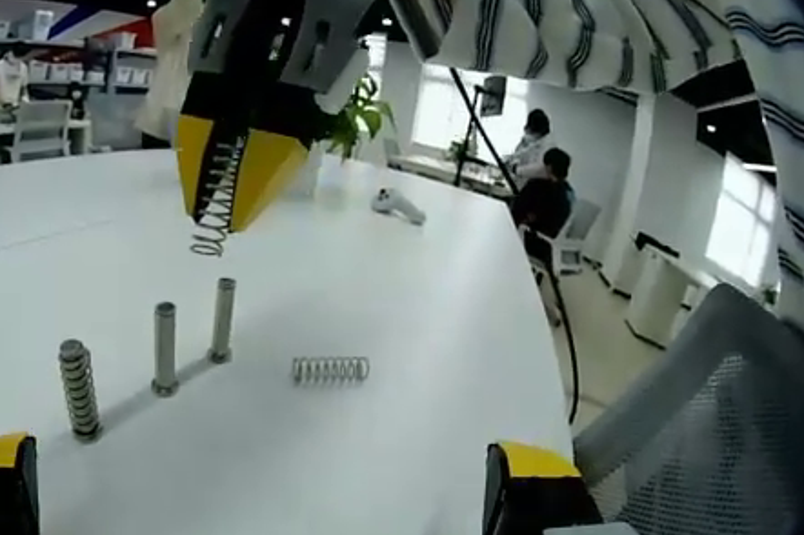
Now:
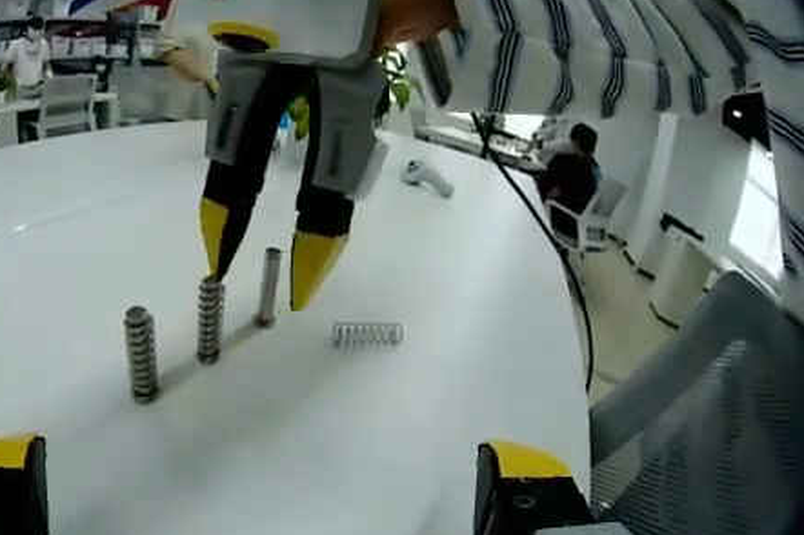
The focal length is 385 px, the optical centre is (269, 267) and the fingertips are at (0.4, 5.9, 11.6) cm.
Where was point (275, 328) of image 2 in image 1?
[231, 362]
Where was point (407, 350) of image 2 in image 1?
[376, 382]
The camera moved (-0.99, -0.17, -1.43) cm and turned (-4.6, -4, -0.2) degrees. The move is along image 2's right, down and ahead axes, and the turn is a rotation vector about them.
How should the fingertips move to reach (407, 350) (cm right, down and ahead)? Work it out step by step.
Match in image 1: (376, 382)
Lens distortion: small
Without the rotation = (376, 382) rotated by (4.6, 4, 0.2) degrees = (403, 352)
Parallax in x = 403 - 407 = -4 px, too small to triangulate
Estimated depth ≈ 27.1 cm
Right of the camera ≈ 10.3 cm
Down from the camera ≈ 6.2 cm
From the fingertips = (right, down, depth) - fingertips = (10.3, 6.2, 27.1) - (0.4, 5.9, 11.6) = (9.9, 0.3, 15.5) cm
Would the fingertips close on that exact spot? no
